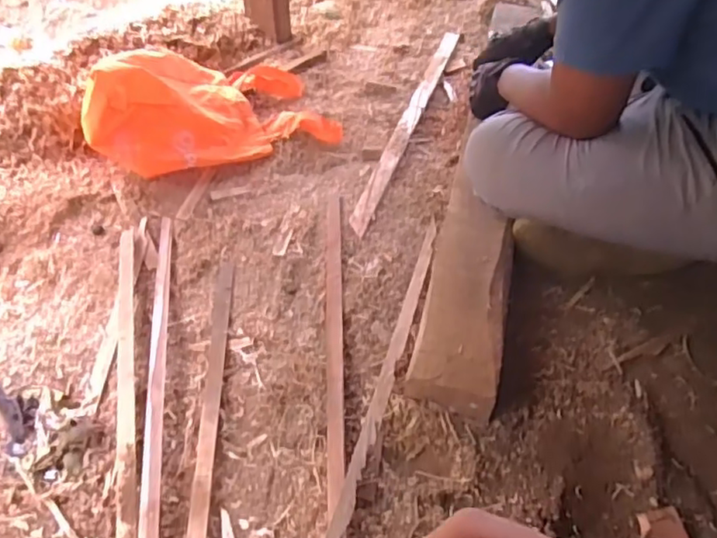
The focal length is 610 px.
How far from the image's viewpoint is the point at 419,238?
3.586 feet

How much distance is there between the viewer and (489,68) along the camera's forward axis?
1136 millimetres

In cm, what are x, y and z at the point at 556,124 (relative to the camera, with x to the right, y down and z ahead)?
(28.5, -20.7, 88.4)

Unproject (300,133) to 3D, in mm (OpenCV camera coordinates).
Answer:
(-125, -293, 1328)

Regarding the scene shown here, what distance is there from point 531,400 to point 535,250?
0.262 metres

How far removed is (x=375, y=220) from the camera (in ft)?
3.701

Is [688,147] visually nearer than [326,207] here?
Yes

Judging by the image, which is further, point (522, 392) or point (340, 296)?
point (340, 296)

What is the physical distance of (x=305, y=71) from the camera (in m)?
1.506

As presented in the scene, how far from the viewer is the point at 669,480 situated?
772 mm

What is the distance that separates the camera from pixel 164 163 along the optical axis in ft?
4.035

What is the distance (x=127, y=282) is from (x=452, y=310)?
533 mm

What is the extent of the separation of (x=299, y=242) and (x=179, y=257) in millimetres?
212

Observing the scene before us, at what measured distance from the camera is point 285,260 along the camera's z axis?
3.512ft

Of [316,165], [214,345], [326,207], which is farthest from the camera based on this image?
[316,165]

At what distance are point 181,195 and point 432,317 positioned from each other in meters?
0.594

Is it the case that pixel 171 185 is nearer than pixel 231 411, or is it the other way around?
pixel 231 411

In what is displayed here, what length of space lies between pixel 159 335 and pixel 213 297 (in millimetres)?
115

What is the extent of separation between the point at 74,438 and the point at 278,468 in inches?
11.37

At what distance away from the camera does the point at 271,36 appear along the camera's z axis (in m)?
1.554

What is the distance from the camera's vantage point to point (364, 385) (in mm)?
880

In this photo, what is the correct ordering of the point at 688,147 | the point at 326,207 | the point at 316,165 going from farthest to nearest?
1. the point at 316,165
2. the point at 326,207
3. the point at 688,147

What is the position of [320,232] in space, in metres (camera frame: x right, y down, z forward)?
(-0.068, -0.066, 1.109)
